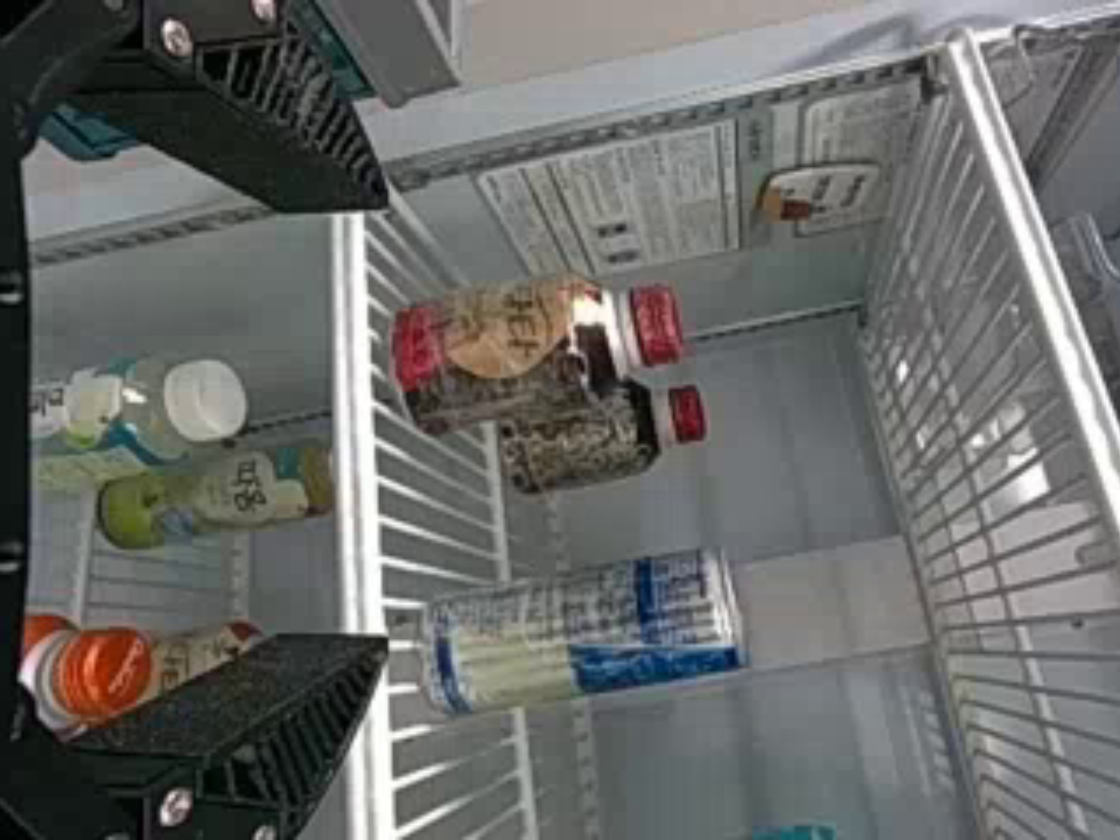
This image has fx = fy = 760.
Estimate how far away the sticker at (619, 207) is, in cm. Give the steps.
Real size: about 13.9 cm
Opposite edges: (507, 230), (736, 184)
Size in the image = sqrt((736 - 507)^2 + (230 - 184)^2) = 234 px
Distance from the camera = focal length * real size / size in the image = 760 * 13.9 / 234 = 45.1 cm
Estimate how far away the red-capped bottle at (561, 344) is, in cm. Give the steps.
Real size: about 12.6 cm
Opposite edges: (393, 373), (676, 325)
Size in the image = sqrt((676 - 393)^2 + (373 - 325)^2) = 287 px
Distance from the camera = focal length * real size / size in the image = 760 * 12.6 / 287 = 33.4 cm
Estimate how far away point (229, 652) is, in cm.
47.0
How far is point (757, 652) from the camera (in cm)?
58.1
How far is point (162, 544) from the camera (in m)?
0.54
